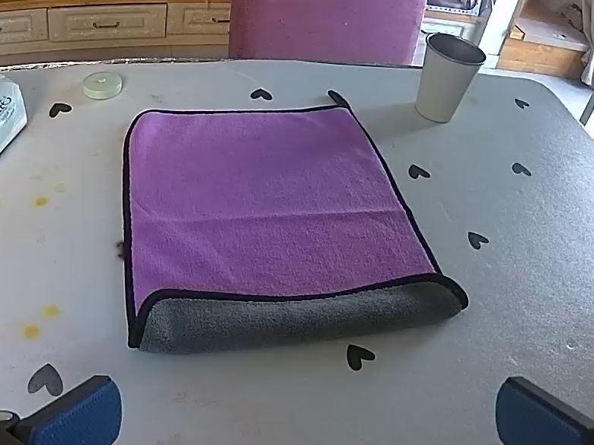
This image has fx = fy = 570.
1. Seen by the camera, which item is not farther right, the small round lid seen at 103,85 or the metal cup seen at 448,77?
The small round lid.
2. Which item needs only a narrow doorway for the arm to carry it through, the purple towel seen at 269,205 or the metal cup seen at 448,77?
The metal cup.
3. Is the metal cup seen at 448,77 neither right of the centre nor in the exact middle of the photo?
No.
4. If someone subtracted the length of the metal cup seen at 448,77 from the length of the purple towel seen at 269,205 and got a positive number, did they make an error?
No.
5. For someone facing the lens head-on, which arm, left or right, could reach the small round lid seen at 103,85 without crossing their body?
Right.
